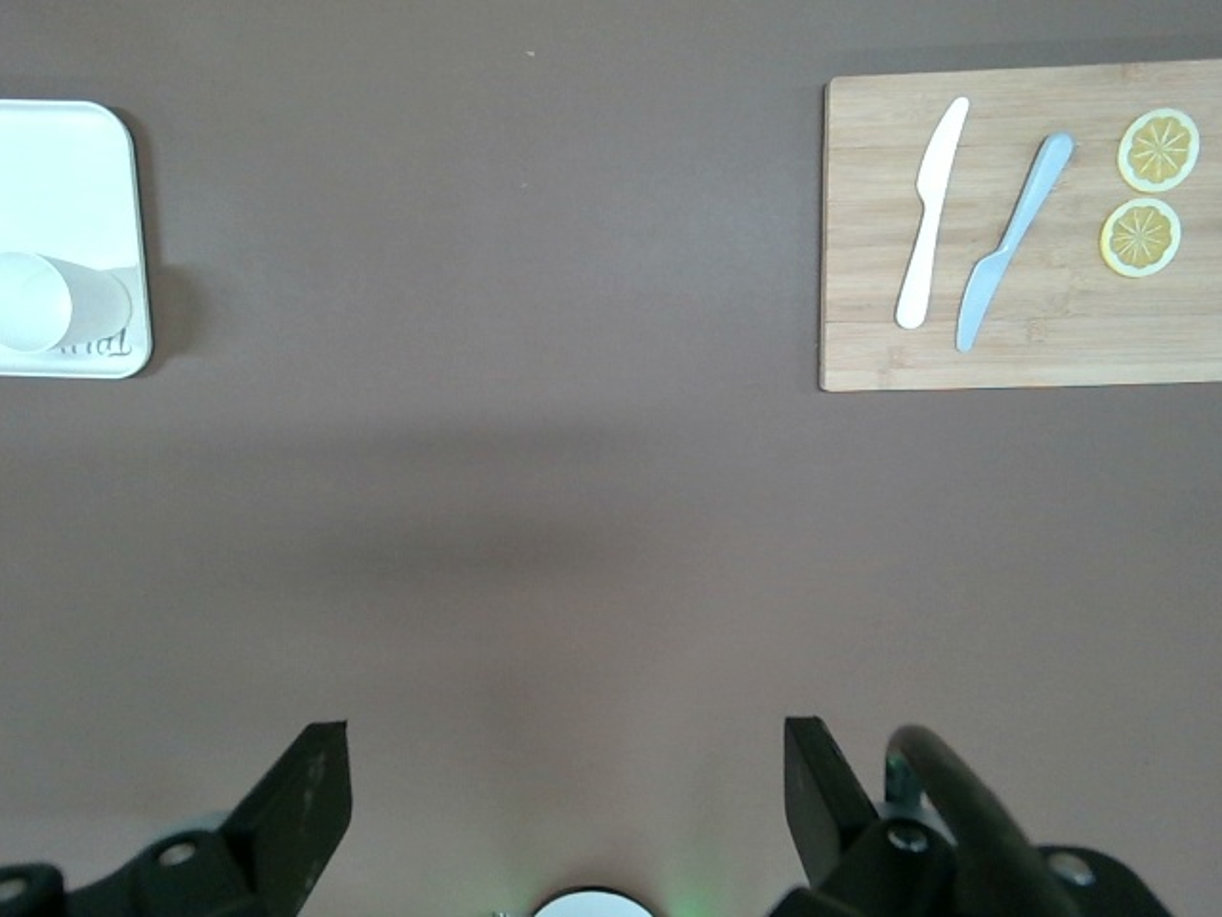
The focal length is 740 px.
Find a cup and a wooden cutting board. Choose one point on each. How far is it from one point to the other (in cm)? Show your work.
Cup: at (58, 304), depth: about 56.7 cm
Wooden cutting board: at (1066, 323), depth: about 58.5 cm
Gap in the image plane: about 79.2 cm
Depth gap = 58.5 - 56.7 = 1.8 cm
Distance = sqrt(gap in the image plane^2 + depth gap^2) = sqrt(79.2^2 + 1.8^2) = 79.2 cm
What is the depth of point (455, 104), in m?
0.583
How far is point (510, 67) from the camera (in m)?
0.577
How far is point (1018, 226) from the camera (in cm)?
57.0
